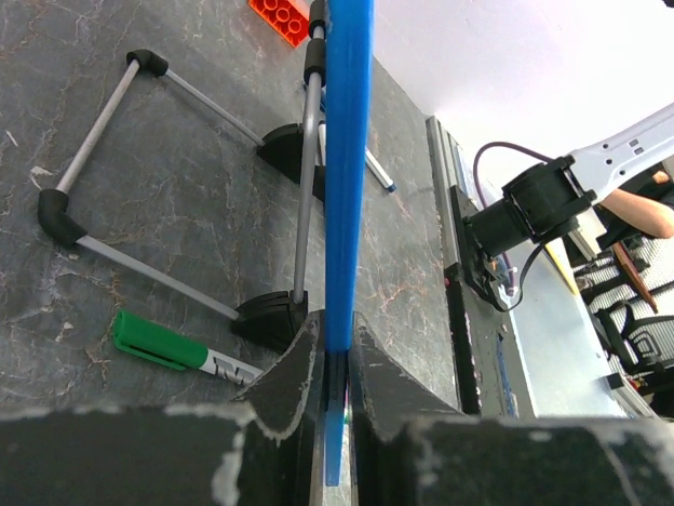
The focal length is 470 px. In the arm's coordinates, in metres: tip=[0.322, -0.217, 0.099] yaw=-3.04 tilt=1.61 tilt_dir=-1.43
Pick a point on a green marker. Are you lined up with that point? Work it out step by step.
Green marker: pixel (144, 340)
Where the gripper would land if it went straight down: (186, 413)
Error right in the picture ≈ -0.029 m
Error up in the picture ≈ 0.019 m
Picture right, in the arm's axes = (cos(yaw), sin(yaw)) = (cos(-3.04), sin(-3.04)) = (-0.995, -0.101)
Picture up, in the arm's axes = (-sin(yaw), cos(yaw)) = (0.101, -0.995)
Move = error right × picture right + error up × picture up = -0.029 × (-0.995, -0.101) + 0.019 × (0.101, -0.995) = (0.031, -0.016) m
New position = tip + move = (0.322, -0.217) + (0.031, -0.016) = (0.353, -0.233) m
Length of the move = √(0.031² + (-0.016)²) = 0.035 m
Lined up (within 0.02 m)? 0.035 ≥ 0.02, so no
